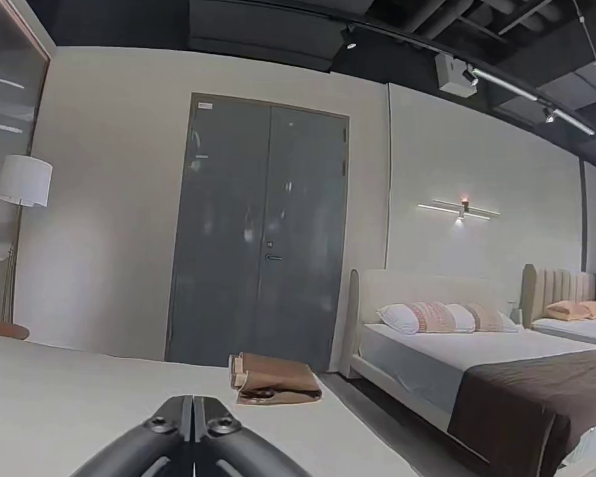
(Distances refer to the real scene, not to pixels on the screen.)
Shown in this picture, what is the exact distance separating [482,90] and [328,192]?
104.86 inches

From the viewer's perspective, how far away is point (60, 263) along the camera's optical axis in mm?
2497

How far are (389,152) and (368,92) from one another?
2.079 ft

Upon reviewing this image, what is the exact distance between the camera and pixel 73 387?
838 millimetres

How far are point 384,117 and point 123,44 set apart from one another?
2.612 metres

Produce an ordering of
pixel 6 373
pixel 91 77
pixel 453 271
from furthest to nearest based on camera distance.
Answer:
pixel 453 271 → pixel 91 77 → pixel 6 373

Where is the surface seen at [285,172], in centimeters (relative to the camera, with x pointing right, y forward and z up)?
(-9.5, 314.8, 57.6)

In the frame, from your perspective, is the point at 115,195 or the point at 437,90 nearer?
the point at 115,195

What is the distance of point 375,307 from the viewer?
10.064 ft

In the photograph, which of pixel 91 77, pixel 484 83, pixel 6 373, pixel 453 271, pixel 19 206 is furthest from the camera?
pixel 484 83

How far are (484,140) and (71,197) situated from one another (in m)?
4.361

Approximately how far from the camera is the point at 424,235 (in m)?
3.529

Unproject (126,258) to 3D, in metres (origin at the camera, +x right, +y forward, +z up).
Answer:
(-1.377, 2.686, -0.166)

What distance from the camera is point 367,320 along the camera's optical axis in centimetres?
303.2

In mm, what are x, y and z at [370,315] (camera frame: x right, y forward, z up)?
(634, 3043, -646)

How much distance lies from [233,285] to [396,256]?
157.5 cm

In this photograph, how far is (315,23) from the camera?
259.4 centimetres

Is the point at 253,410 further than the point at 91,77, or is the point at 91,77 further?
the point at 91,77

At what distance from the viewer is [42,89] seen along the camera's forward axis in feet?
8.239

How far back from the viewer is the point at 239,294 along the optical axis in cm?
298.0

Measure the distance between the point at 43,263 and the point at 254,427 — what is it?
2567 mm

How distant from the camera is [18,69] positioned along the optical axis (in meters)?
2.020
